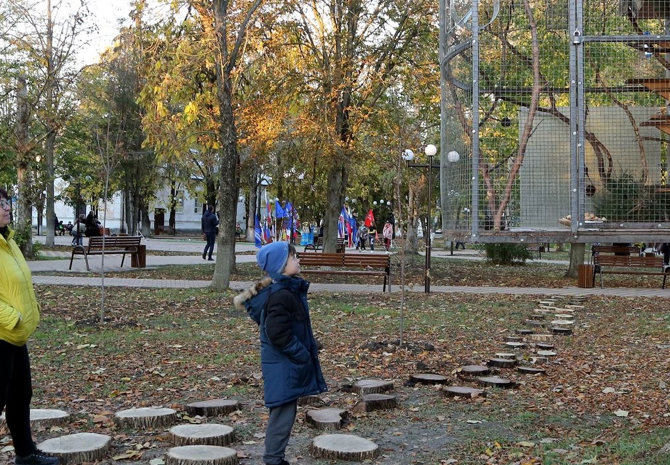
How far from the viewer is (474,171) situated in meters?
4.82

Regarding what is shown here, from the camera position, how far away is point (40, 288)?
677 inches

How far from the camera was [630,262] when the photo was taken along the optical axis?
20952 mm

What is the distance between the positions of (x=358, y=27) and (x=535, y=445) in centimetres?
1762

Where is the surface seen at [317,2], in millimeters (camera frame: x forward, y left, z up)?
(21667, 419, 5636)

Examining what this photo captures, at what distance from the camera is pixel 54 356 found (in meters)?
9.90

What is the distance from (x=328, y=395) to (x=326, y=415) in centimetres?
106

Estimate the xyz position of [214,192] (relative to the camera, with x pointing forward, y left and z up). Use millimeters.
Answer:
(41139, 5525, 1875)

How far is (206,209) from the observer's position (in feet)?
121

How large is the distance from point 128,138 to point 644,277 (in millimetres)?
27044

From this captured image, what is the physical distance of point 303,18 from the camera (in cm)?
2132

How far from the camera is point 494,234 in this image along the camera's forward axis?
482 centimetres

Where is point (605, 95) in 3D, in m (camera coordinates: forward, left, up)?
(5.54, -1.71, 0.86)

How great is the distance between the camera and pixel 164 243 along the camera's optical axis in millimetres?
44769

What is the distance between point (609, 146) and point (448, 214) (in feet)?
3.53

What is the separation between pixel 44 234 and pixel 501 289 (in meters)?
41.7

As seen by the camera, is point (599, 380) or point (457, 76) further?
point (599, 380)

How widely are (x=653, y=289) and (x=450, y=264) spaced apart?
8910mm

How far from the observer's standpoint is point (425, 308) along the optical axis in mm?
14591

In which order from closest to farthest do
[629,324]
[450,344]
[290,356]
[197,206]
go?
1. [290,356]
2. [450,344]
3. [629,324]
4. [197,206]

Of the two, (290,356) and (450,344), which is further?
(450,344)

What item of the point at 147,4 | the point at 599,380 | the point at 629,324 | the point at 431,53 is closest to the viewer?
the point at 599,380
